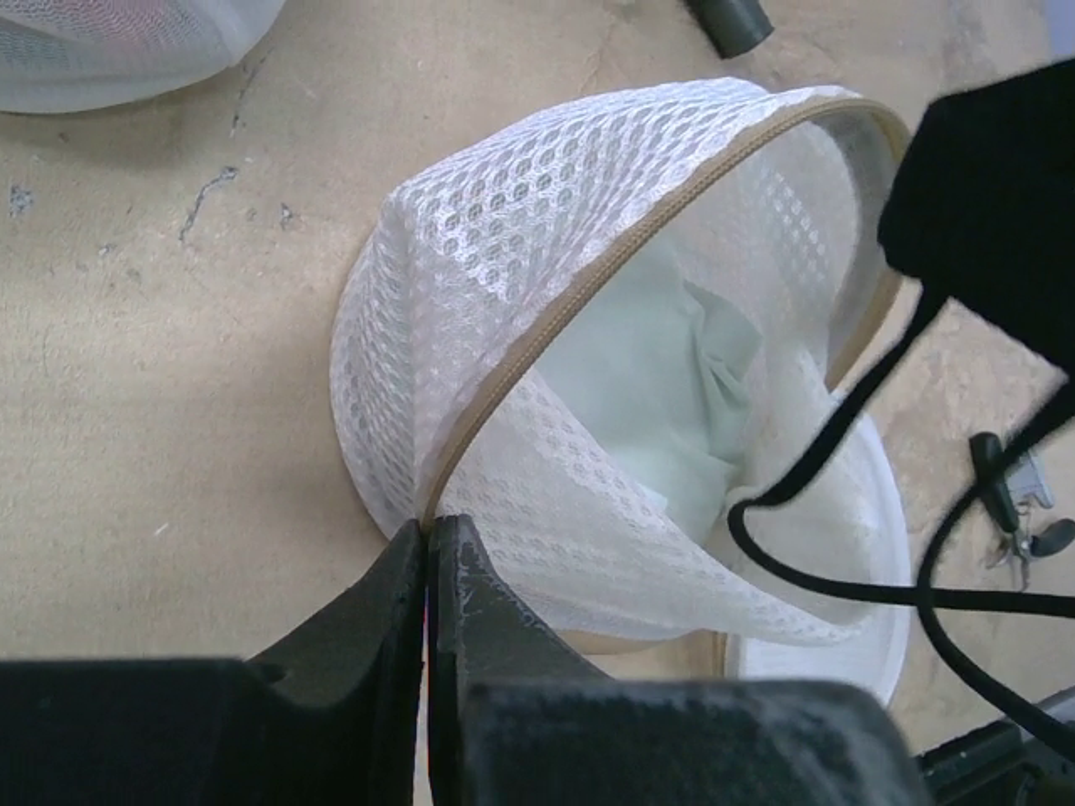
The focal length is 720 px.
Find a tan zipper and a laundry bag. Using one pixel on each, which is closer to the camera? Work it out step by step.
Tan zipper: at (588, 276), depth ≈ 12.7 cm
Laundry bag: at (696, 269), depth ≈ 23.7 cm
Comparison: 12.7 < 23.7
Closer: tan zipper
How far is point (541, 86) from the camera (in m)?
0.28
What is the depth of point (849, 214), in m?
0.20
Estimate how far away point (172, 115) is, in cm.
20.8
